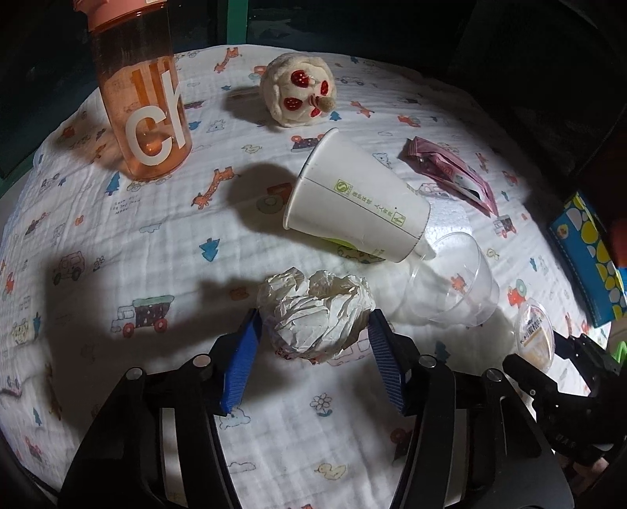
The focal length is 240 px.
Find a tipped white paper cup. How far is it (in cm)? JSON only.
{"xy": [359, 204], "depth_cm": 13.9}
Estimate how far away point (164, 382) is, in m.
0.062
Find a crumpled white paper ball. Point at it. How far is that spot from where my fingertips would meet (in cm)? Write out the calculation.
Where the fingertips would meet: at (315, 315), depth ≈ 13.1 cm
Crumpled white paper ball: at (316, 315), depth ≈ 10.0 cm
Ahead = object depth − fingertip depth = 10.0 − 13.1 = -3.1 cm
Right of the fingertips ≈ 0.0 cm
Down from the fingertips ≈ -0.8 cm
Straight-line distance = √(ahead² + right² + down²) = √((-3.1)² + 0.0² + (-0.8)²) = 3.2 cm
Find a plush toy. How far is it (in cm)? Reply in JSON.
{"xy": [300, 94], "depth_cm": 20.2}
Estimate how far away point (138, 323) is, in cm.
12.8
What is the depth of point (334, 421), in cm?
12.0
